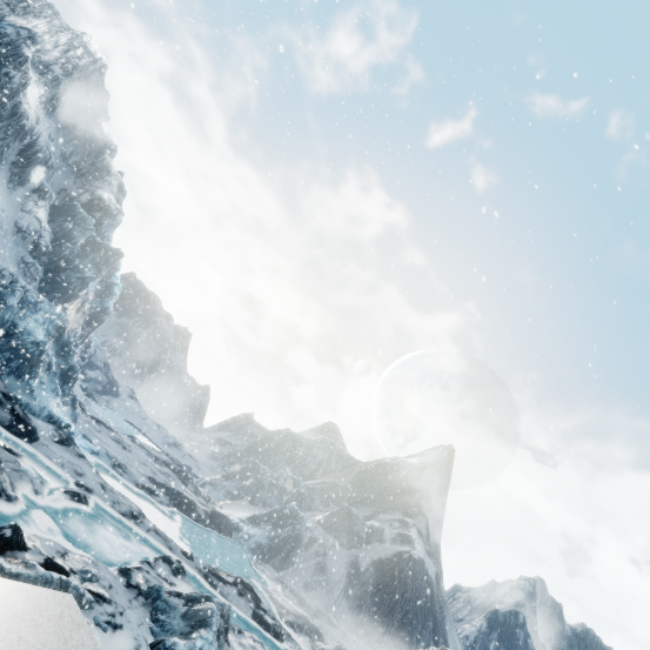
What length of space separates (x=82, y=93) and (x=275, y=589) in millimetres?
53918

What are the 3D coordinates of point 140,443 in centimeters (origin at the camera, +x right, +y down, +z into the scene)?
(-2042, 1328, 4234)

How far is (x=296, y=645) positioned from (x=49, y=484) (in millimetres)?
14772

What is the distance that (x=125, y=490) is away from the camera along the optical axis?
922 inches

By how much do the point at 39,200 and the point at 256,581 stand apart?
38605mm

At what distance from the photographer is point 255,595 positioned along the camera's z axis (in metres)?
19.8

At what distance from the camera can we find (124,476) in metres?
25.2

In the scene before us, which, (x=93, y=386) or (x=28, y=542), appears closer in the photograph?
(x=28, y=542)

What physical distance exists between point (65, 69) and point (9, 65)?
1330cm

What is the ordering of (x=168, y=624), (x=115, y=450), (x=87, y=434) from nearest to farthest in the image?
(x=168, y=624)
(x=87, y=434)
(x=115, y=450)

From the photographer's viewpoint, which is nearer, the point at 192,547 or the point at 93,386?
the point at 192,547

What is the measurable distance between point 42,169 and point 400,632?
57.8m

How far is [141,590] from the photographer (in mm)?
11710

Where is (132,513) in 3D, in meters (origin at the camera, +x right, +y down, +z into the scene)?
(-9.38, 9.23, 18.54)

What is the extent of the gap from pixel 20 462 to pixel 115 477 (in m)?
10.2

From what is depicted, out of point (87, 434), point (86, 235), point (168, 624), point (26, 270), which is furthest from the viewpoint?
point (86, 235)

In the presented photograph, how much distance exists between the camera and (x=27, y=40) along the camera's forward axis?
3101 cm

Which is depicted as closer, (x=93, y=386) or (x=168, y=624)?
(x=168, y=624)

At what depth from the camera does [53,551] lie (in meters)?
10.4

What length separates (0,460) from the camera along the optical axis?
11915mm

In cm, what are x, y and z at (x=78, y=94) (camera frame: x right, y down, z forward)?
(-2710, -2533, 4322)

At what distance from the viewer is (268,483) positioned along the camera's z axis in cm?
5566

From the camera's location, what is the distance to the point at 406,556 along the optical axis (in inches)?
1713
